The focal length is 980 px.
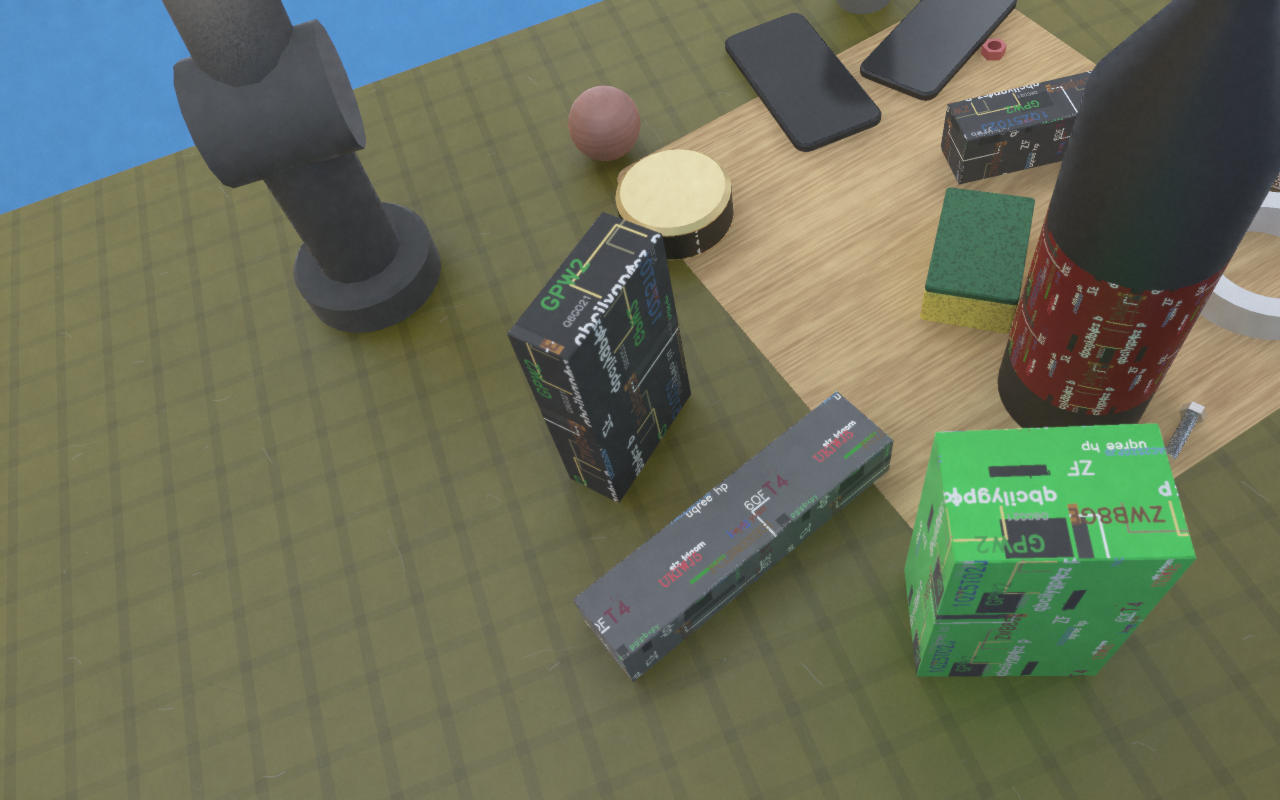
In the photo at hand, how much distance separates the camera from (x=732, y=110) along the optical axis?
794 millimetres

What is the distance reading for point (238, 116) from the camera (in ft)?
1.868

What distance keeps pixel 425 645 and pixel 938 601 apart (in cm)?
30.6

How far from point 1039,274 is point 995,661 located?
8.06 inches

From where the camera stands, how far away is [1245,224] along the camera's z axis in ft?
1.438

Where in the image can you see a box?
(606, 354)

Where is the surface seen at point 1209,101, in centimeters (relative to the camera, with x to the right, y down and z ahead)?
(22.6, -11.9, 38.8)

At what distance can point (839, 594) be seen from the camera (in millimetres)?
569

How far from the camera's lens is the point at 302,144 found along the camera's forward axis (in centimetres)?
58.8

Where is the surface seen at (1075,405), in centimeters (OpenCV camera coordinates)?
(24.9, 0.3, 55.9)

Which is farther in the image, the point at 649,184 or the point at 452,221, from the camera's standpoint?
the point at 452,221

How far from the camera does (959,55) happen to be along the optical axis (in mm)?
779

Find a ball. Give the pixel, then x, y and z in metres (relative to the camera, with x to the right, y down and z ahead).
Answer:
(604, 123), at (-0.027, -0.209, 0.738)

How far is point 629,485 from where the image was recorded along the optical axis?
62.2 centimetres

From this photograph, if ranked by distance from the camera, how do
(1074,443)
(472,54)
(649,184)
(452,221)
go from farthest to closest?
(472,54) → (452,221) → (649,184) → (1074,443)

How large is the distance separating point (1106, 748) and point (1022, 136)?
16.13 inches

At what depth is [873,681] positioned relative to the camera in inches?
21.26

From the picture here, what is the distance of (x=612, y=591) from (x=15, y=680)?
39.0 centimetres

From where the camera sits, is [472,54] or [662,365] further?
[472,54]
